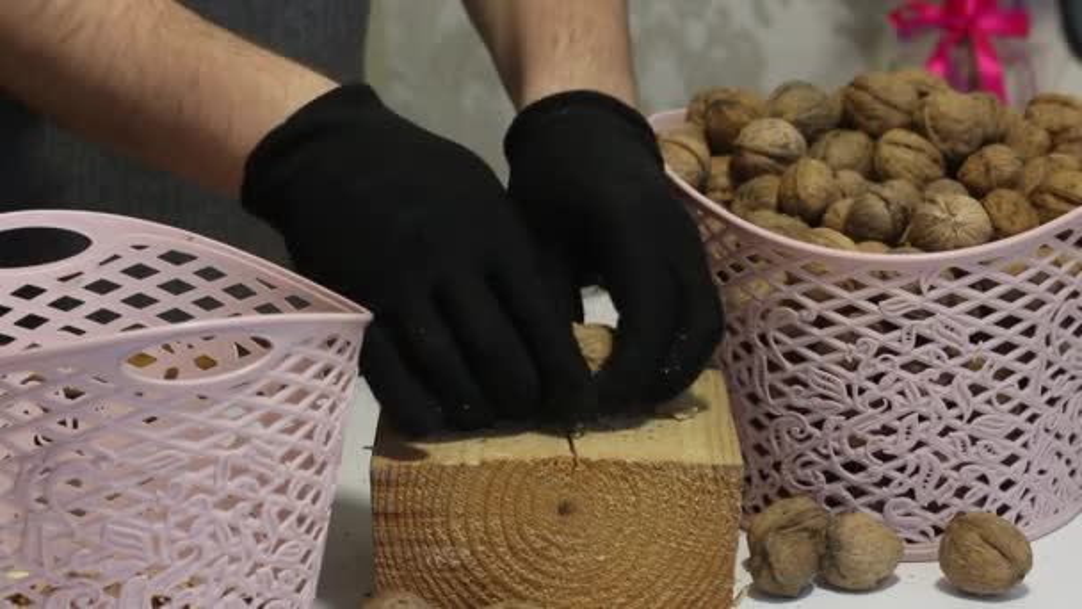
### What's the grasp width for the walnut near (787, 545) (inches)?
Something like 1.3 inches.

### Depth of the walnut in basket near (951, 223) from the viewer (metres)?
Somewhere near 1.003 metres.

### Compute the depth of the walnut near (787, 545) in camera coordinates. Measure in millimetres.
That's 973 millimetres.

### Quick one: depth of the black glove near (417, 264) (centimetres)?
Depth: 91.2 centimetres.

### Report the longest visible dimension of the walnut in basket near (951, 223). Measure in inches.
It's about 1.4 inches long.

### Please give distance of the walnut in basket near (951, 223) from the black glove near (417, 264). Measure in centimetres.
Looks like 25.3 centimetres.

